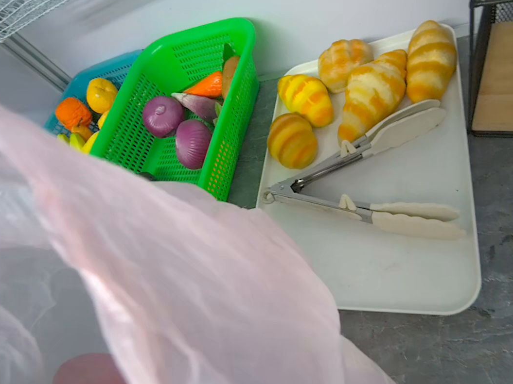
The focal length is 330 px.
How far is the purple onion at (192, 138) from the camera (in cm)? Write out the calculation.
Physical size ≈ 7.1 cm
Edge pixels: (186, 166), (197, 120)
Size in pixels = √((197 - 186)² + (166 - 120)²) = 47 px
Depth = focal length × physical size / size in pixels = 330 × 7.1 / 47 = 49.9 cm
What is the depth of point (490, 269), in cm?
31.7
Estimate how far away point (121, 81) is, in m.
0.727
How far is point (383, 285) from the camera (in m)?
0.353
